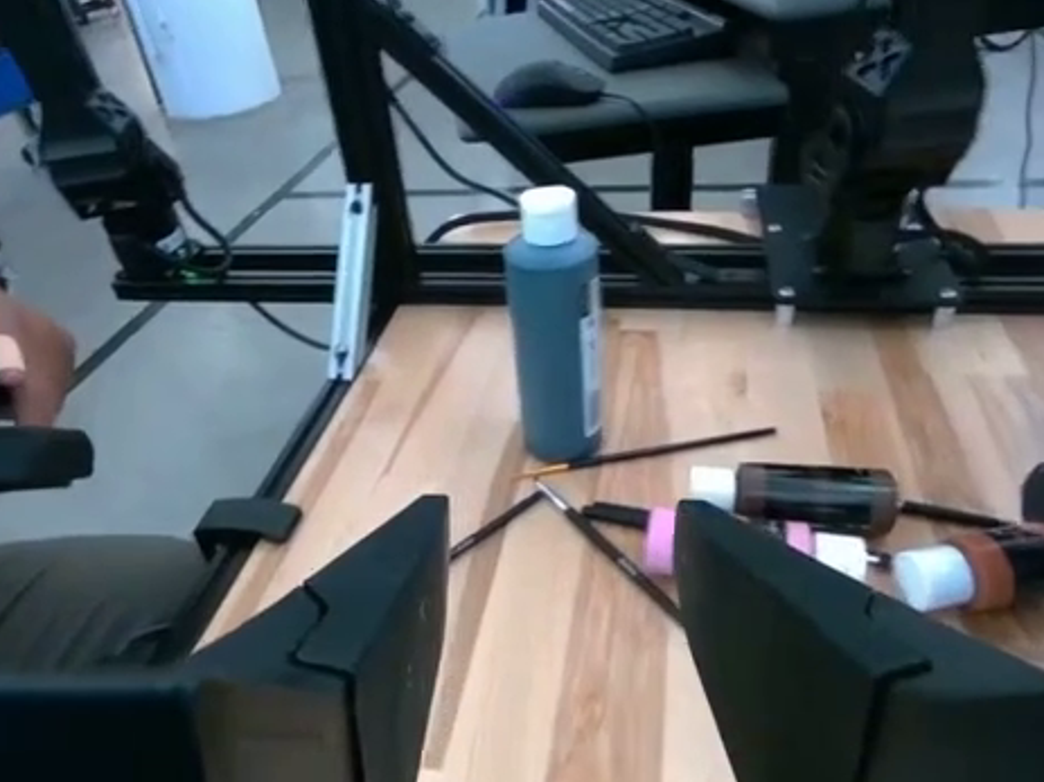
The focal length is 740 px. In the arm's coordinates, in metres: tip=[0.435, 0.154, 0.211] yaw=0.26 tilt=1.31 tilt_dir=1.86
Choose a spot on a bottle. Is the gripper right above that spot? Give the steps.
Bottle: at (551, 255)
Spot straight below the gripper: below the picture
Error right in the picture ≈ 0.008 m
Error up in the picture ≈ 0.264 m
Picture right, in the arm's axes = (cos(yaw), sin(yaw)) = (cos(0.26), sin(0.26)) = (0.966, 0.257)
Picture up, in the arm's axes = (-sin(yaw), cos(yaw)) = (-0.257, 0.966)
Move = error right × picture right + error up × picture up = 0.008 × (0.966, 0.257) + 0.264 × (-0.257, 0.966) = (-0.060, 0.257) m
New position = tip + move = (0.435, 0.154) + (-0.060, 0.257) = (0.375, 0.411) m
Distance to move = √((-0.060)² + 0.257²) = 0.264 m
Lined up (within 0.02 m)? 0.264 ≥ 0.02, so no
